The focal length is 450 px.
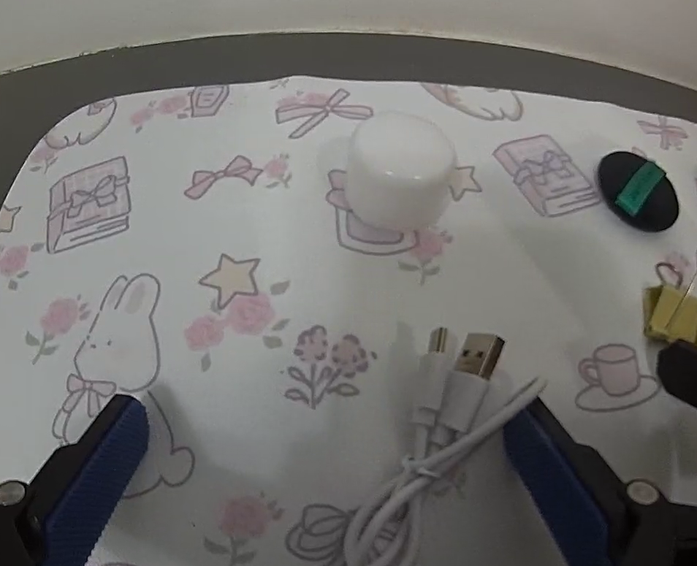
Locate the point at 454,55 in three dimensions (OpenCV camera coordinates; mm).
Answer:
(56, -117, 206)

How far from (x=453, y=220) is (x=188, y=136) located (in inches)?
4.29

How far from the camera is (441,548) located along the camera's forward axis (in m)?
0.097

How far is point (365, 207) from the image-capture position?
140mm

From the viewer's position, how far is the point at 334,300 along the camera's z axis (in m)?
0.132

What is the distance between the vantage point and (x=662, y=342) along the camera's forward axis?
0.128m

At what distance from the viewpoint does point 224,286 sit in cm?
13.3

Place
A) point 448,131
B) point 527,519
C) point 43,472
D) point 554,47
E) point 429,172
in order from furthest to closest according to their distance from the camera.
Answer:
point 554,47, point 448,131, point 429,172, point 527,519, point 43,472

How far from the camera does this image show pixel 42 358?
11.6 cm

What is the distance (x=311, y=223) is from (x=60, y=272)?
0.296 ft

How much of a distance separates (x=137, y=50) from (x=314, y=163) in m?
0.143

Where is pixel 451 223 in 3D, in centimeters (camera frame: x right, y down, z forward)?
(3.5, -2.0, 14.9)

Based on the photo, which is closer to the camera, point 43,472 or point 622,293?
point 43,472

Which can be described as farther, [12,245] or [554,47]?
[554,47]

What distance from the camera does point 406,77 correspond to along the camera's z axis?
19.2cm

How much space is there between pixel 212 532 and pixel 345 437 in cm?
4.3

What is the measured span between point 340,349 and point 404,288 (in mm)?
28

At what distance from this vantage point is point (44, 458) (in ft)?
0.331

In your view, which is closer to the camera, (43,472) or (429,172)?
(43,472)

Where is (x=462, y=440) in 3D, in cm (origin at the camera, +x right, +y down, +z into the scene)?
(2.9, 3.9, 10.5)

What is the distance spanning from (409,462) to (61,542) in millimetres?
83

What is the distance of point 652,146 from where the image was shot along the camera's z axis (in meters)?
0.183

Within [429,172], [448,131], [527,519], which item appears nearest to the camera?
[527,519]
